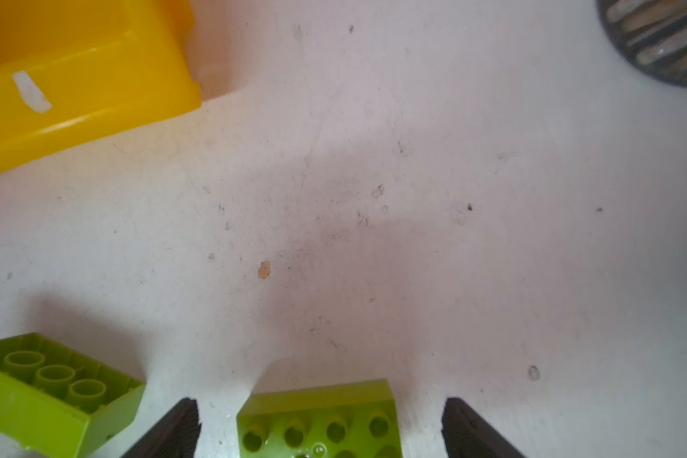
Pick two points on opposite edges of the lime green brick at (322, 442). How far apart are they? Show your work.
Real span: about 6.3 cm
Opposite edges: (238, 453), (400, 433)
Span in the image = sqrt((400 - 238)^2 + (453 - 433)^2) = 163 px
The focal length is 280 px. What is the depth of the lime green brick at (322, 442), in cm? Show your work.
Depth = focal length * real span / span in the image = 280 * 6.3 / 163 = 10.8 cm
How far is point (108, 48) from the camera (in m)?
0.098
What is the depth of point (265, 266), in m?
0.135
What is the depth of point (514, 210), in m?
0.128
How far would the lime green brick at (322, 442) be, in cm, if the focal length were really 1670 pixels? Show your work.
Depth = focal length * real span / span in the image = 1670 * 6.3 / 163 = 64.5 cm
